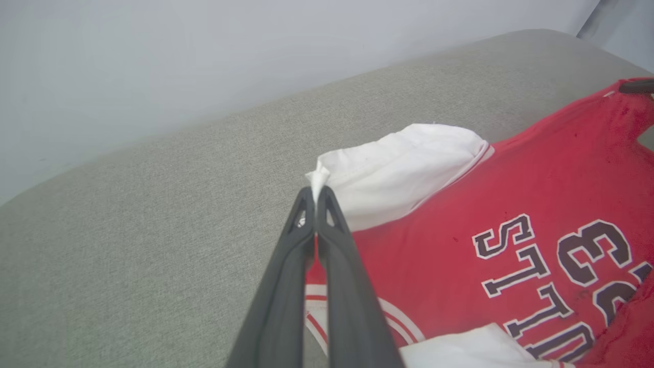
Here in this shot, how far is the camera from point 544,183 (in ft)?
0.846

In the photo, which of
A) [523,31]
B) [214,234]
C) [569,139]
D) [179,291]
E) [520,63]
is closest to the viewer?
[179,291]

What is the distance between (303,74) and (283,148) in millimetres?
285

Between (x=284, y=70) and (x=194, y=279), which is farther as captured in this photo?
(x=284, y=70)

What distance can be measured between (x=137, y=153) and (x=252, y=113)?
0.170 m

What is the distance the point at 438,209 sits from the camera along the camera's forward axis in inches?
9.73

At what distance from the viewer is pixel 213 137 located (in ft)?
1.159

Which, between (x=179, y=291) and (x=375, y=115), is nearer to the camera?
(x=179, y=291)

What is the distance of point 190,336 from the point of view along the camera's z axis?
0.642ft

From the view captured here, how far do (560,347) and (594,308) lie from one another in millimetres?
50

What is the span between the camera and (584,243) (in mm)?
223

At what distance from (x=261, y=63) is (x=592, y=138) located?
1.691ft

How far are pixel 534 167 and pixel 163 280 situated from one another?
39.3 cm

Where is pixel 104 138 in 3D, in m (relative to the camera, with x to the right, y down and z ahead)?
(-0.417, -0.069, 0.461)

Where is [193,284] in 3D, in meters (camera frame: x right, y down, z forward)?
(-0.118, 0.097, 0.220)

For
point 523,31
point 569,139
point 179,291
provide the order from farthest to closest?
point 523,31 > point 569,139 > point 179,291

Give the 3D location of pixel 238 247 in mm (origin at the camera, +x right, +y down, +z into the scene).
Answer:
(-83, 68, 239)

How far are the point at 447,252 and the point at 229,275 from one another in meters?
0.196

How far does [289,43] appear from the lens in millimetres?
480

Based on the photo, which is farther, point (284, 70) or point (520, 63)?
point (284, 70)

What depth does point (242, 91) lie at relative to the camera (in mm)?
510

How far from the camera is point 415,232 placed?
235 mm

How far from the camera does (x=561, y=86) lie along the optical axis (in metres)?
0.369
